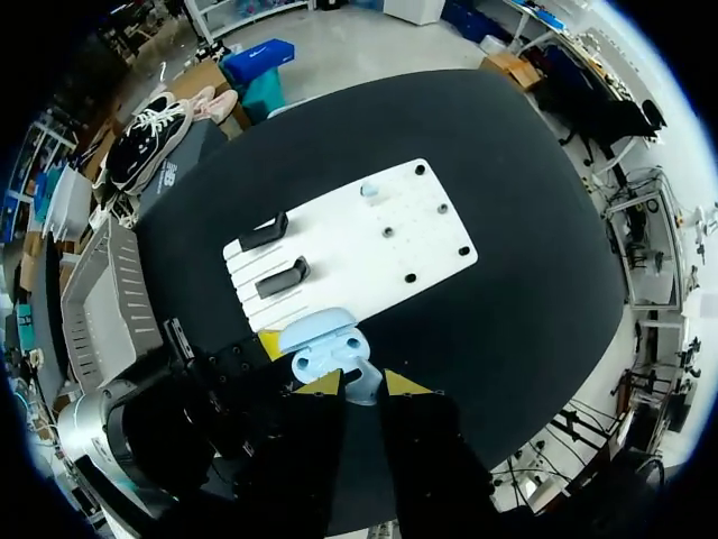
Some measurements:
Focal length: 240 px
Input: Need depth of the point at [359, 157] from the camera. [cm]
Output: 29
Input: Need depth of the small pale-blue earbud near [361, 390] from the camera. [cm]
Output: 10
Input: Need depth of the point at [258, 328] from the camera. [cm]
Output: 27
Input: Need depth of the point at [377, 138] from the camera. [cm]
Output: 30
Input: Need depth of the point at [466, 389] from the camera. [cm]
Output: 28
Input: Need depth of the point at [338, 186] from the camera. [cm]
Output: 29
